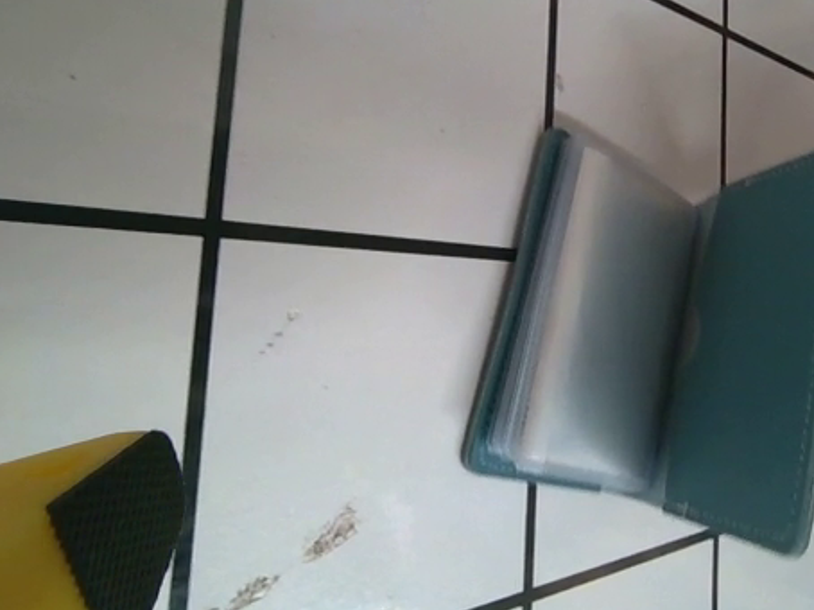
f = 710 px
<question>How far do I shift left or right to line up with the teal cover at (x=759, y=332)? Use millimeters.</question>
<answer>67 mm to the right</answer>
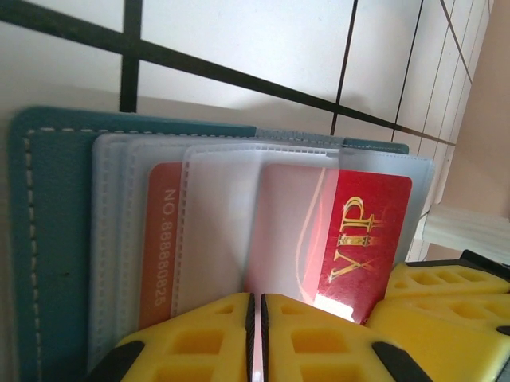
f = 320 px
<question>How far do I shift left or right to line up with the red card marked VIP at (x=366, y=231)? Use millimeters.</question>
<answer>35 mm to the right</answer>
